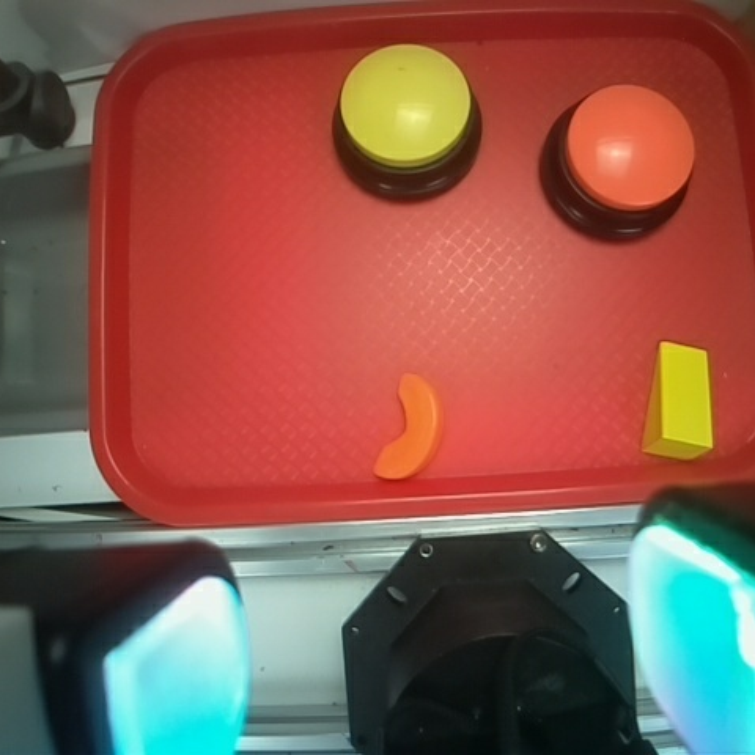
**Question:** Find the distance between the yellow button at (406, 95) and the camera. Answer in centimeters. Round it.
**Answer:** 27 cm

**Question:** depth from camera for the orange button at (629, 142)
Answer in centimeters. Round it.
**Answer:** 27 cm

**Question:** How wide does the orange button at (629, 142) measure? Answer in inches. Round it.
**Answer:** 3 in

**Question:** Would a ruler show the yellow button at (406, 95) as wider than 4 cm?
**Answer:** Yes

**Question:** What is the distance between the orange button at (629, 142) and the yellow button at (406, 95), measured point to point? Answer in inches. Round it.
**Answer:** 5 in

